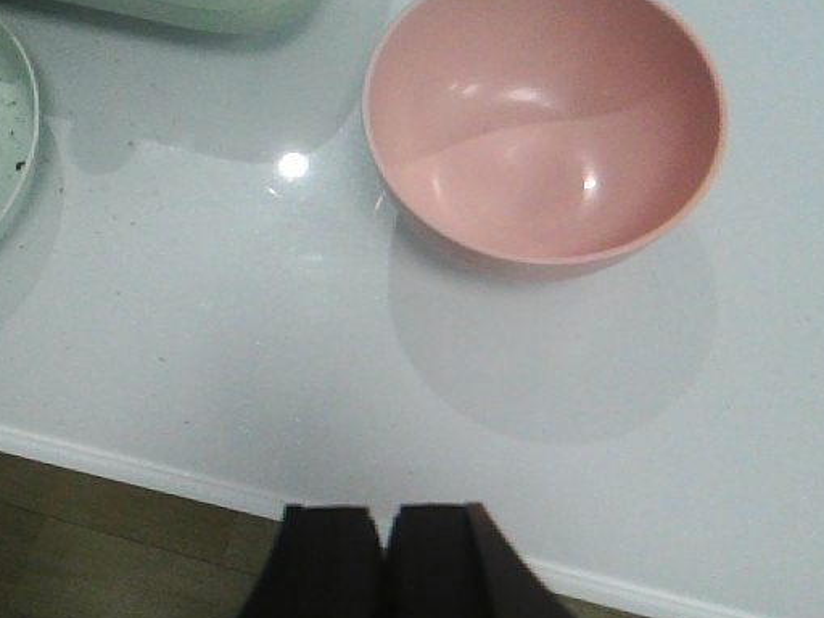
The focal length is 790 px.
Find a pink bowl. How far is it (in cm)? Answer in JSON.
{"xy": [544, 119], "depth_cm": 34.8}
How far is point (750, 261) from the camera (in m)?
0.340
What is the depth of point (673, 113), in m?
0.324
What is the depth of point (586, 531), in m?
0.300
